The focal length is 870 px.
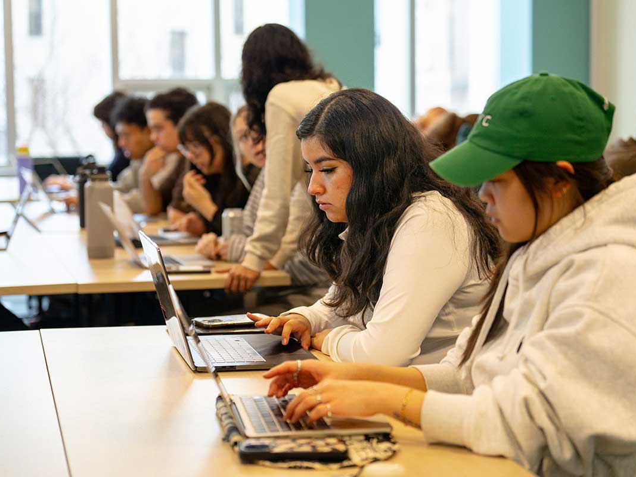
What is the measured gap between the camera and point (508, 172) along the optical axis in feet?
3.90

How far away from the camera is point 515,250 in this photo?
1.32m

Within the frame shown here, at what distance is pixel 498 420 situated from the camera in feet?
3.73

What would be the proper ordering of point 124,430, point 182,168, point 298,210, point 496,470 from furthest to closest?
point 182,168
point 298,210
point 124,430
point 496,470

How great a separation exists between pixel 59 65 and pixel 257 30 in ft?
15.6

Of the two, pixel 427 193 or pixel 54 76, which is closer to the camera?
pixel 427 193

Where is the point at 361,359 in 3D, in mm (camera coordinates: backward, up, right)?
(-1630, -227, 81)

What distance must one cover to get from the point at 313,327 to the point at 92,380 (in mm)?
509

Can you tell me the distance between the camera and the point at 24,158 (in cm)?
528

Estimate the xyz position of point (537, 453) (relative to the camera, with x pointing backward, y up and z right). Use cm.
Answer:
(-114, -28, 29)

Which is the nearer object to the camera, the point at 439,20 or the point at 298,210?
the point at 298,210

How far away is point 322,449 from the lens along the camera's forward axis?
3.73 feet

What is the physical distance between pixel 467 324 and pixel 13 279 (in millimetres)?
1462

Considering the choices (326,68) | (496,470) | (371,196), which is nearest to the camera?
(496,470)

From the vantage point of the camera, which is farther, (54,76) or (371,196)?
(54,76)

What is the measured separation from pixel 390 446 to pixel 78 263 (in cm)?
202

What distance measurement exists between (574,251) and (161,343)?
1003 millimetres

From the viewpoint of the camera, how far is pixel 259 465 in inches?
44.5

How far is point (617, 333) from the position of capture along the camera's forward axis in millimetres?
1069

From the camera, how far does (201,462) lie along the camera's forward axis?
1.16 m

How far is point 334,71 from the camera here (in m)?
7.17

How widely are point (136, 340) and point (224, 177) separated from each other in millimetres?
1901

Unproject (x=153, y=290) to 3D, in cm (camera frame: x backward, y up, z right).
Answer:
(-273, -16, -51)
